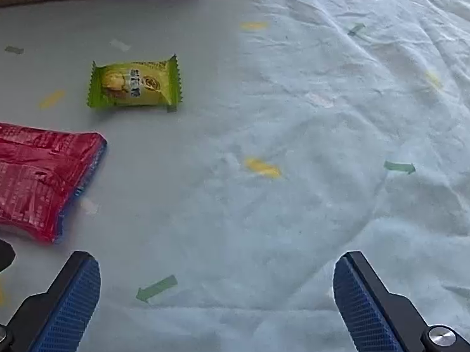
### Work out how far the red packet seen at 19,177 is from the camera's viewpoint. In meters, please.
~0.144 meters

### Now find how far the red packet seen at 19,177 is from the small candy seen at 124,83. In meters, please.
~0.063 meters

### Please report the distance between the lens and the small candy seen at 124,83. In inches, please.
~6.8 inches

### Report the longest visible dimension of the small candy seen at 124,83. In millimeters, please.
~42 millimeters

